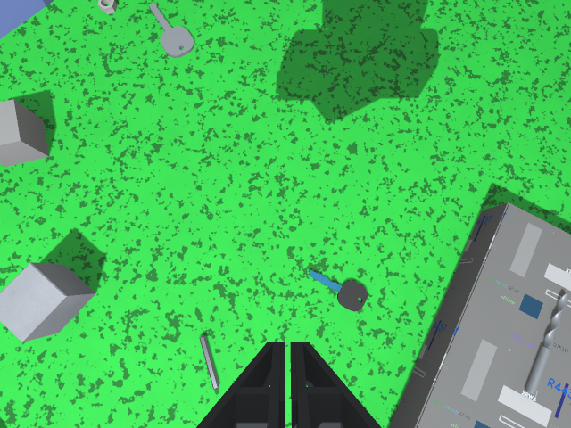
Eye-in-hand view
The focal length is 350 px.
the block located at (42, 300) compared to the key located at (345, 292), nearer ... block
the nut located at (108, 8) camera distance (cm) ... 30.4
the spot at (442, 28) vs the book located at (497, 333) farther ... spot at (442, 28)
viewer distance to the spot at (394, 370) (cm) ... 26.6
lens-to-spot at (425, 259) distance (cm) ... 28.3
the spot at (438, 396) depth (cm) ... 23.2
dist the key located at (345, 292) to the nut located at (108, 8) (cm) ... 31.7
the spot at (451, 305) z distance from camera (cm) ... 26.2
